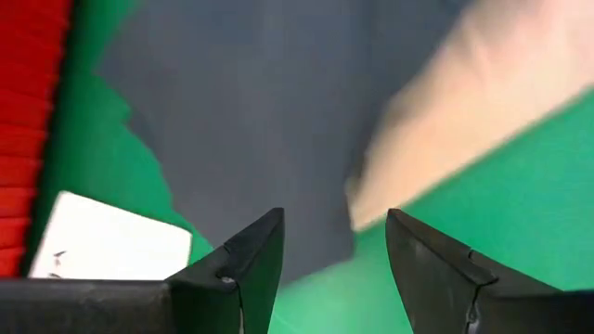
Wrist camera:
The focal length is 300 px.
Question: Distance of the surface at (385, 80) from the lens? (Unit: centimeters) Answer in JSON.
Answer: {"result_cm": 22.4}

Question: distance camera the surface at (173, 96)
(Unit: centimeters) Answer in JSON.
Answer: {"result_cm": 29.5}

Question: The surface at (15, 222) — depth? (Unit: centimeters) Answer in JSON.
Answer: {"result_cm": 31.6}

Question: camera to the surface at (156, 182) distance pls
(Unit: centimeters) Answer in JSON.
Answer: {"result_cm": 29.2}

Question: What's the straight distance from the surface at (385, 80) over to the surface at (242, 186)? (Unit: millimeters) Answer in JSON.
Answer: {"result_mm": 144}

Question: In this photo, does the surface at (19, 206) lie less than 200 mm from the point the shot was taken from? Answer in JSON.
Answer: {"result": false}

